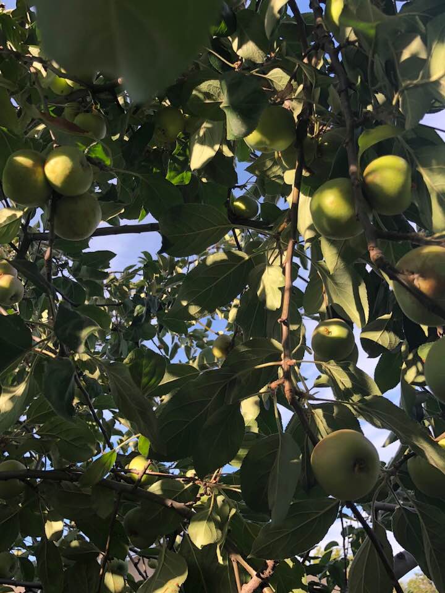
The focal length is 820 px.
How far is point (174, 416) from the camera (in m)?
0.85
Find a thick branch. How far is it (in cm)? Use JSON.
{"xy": [109, 231], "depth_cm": 125.6}
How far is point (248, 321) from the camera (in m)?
0.97
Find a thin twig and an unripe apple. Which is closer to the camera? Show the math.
Thin twig: pixel (93, 411), depth ≈ 96.2 cm
Unripe apple: pixel (346, 464), depth ≈ 72.1 cm
Depths: 72.1 < 96.2
Answer: unripe apple
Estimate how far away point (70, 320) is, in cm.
77.0
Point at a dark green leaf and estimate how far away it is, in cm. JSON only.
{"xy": [219, 439], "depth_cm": 83.0}
